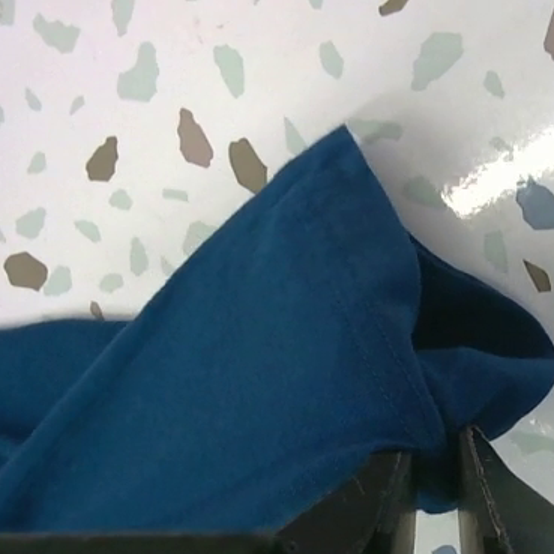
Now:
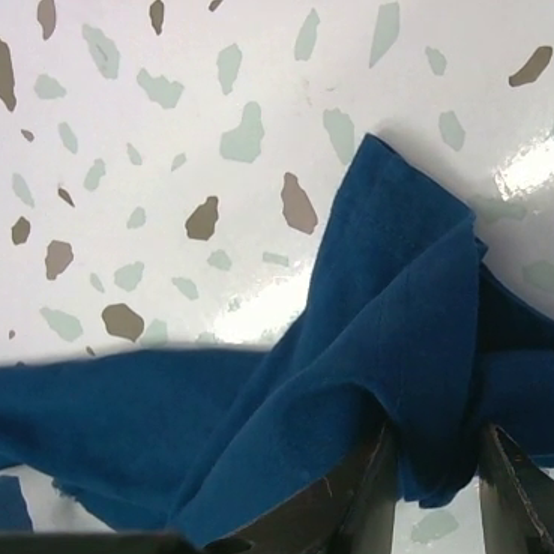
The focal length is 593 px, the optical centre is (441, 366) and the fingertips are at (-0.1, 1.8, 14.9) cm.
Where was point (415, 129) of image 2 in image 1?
[298, 61]
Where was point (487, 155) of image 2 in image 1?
[364, 81]
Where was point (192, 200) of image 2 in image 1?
[92, 141]
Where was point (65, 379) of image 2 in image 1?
out of view
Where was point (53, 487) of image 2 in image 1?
out of view
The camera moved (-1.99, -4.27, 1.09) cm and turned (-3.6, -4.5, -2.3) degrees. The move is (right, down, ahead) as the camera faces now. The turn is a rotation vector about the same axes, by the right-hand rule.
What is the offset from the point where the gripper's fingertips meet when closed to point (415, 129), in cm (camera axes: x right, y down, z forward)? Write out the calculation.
Same point in image 1: (298, 61)
Lens distortion: small
Without the rotation = (298, 61) rotated by (3.6, 4.5, 2.3) degrees = (356, 13)
Parallax in y = 13 - 129 = -116 px
Pixels from centre = 13 - 366 = -353 px
Depth = (focal length * move down - pixels from centre * move ahead) / parallax = (593 * (-4.27) - (-353) * 1.09) / (-116) = (-2532.11 - (-384.77)) / (-116) = -2147.34 / (-116) = 18.5 cm
Right of the camera = (x - centre x) * depth / focal length = (415 - 441) * 18.5 / 593 = -0.8 cm
Down from the camera = (y - centre y) * depth / focal length = (129 - 366) * 18.5 / 593 = -7.4 cm
From the fingertips = (right, down, depth) - fingertips = (-0.8, -7.4, 18.5) - (-0.1, 1.8, 14.9) = (-0.7, -9.2, 3.6) cm
Between the fingers? no
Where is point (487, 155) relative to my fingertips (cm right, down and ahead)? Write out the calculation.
Same point in image 1: (364, 81)
Lens distortion: small
Without the rotation = (364, 81) rotated by (3.6, 4.5, 2.3) degrees = (422, 34)
Parallax in y = 34 - 155 = -121 px
Pixels from centre = 34 - 366 = -332 px
Depth = (focal length * move down - pixels from centre * move ahead) / parallax = (593 * (-4.27) - (-332) * 1.09) / (-121) = (-2532.11 - (-361.88)) / (-121) = -2170.23 / (-121) = 17.9 cm
Right of the camera = (x - centre x) * depth / focal length = (487 - 441) * 17.9 / 593 = 1.4 cm
Down from the camera = (y - centre y) * depth / focal length = (155 - 366) * 17.9 / 593 = -6.4 cm
From the fingertips = (right, down, depth) - fingertips = (1.4, -6.4, 17.9) - (-0.1, 1.8, 14.9) = (1.5, -8.2, 3.0) cm
Between the fingers? no
